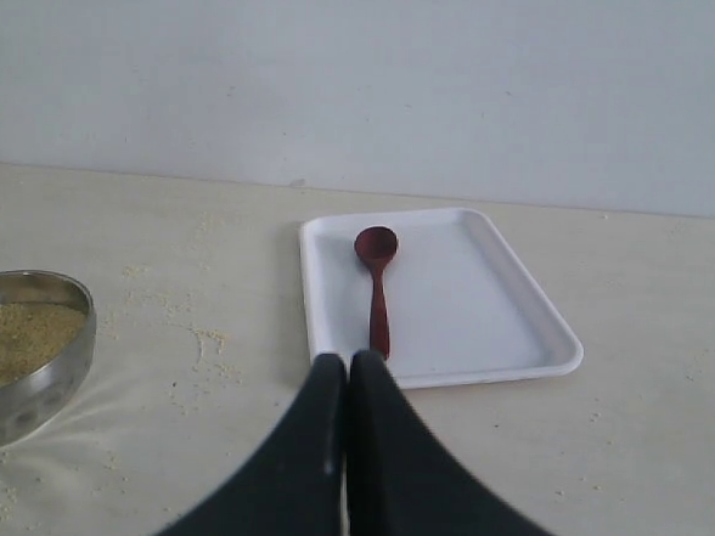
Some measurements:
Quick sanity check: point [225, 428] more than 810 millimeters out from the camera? No
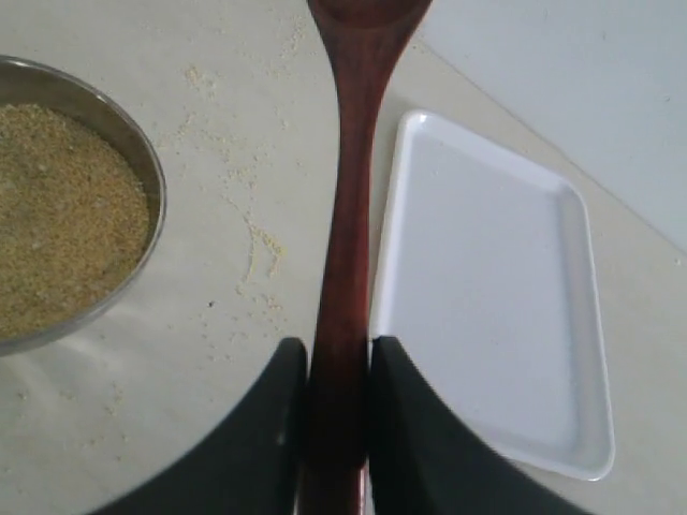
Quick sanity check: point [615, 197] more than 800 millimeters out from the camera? No
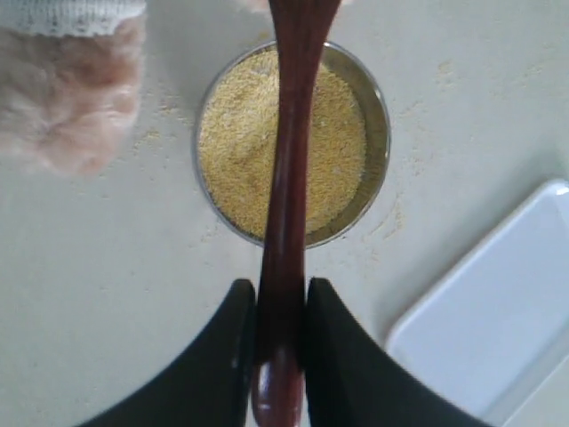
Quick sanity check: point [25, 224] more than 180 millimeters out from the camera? Yes
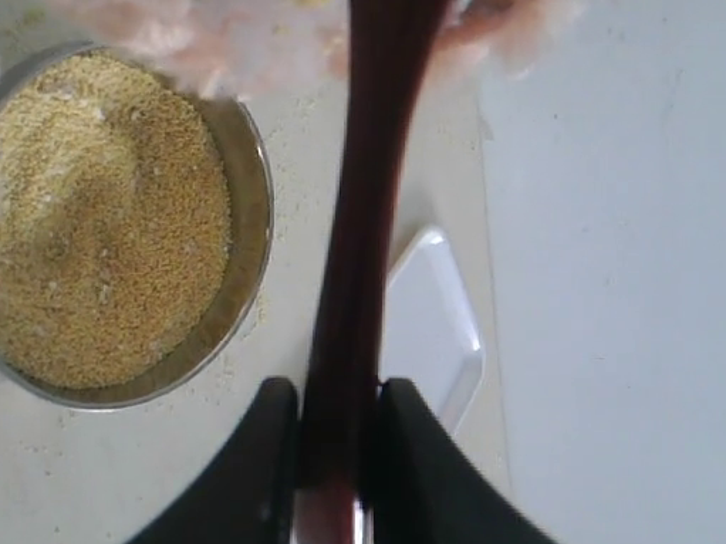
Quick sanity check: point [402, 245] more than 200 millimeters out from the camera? Yes
